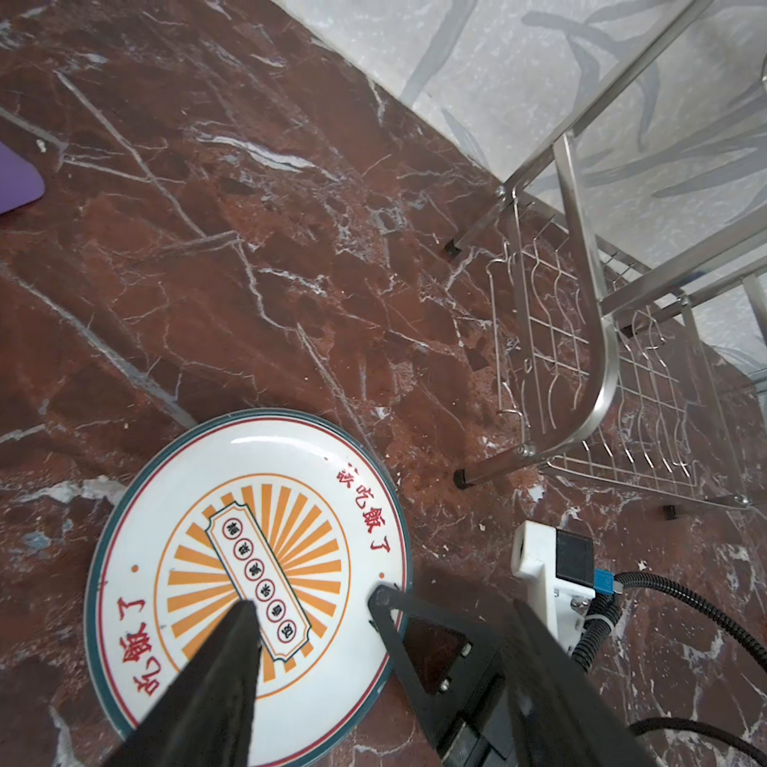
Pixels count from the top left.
The plate near [259, 512] sits 7.3 inches from the gripper's fingertips.
Only counting the approach direction, the steel dish rack near [592, 390] is forward of the fingertip plane by 6.7 inches.
The sideways correction needed to align the end effector with the steel dish rack near [592, 390] is 5.0 inches to the right.
